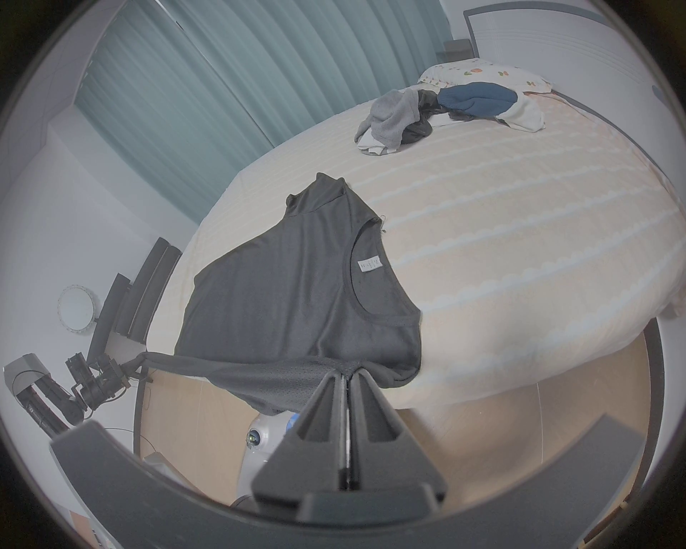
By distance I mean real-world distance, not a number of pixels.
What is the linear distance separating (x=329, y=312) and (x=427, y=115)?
580mm

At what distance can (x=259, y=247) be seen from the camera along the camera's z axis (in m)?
0.425

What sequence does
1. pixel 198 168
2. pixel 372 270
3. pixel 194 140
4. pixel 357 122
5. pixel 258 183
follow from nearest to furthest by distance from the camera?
pixel 372 270, pixel 357 122, pixel 258 183, pixel 194 140, pixel 198 168

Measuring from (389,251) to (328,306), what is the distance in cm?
11.8

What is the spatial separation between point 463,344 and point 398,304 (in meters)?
0.087

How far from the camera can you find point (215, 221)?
31.95 inches

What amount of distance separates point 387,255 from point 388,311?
8.7 cm

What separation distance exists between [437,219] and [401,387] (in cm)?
23.5

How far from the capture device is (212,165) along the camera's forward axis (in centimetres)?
146.1

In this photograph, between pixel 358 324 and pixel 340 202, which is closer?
pixel 358 324

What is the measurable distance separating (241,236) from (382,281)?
1.595ft

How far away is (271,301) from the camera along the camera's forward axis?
314 millimetres

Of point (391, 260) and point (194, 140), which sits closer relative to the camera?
point (391, 260)

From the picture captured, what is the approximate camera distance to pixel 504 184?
22.8 cm

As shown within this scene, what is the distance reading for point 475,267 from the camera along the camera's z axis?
0.646 feet

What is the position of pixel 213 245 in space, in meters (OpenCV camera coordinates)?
(-0.505, -0.114, 0.629)

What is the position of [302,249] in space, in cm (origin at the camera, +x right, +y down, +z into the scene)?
(-7.8, -4.8, 34.8)

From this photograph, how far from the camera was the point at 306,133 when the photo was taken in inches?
39.81

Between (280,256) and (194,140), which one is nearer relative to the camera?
(280,256)

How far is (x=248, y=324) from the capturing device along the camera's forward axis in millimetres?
312

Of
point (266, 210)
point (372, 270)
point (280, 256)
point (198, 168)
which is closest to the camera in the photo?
point (372, 270)

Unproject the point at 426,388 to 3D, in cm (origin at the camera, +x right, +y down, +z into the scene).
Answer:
(8.9, 12.2, 17.0)

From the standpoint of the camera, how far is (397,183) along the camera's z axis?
0.337 metres
